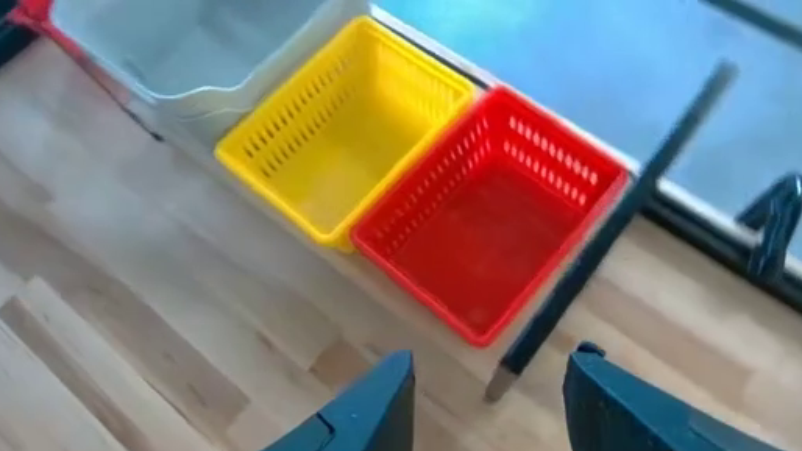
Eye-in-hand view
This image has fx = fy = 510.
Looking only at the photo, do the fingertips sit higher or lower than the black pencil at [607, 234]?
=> lower
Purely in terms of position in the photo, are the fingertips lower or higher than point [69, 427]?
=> higher
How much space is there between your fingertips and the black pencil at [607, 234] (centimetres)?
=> approximately 16.4 centimeters
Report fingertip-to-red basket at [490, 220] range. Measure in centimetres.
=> approximately 29.8 centimeters
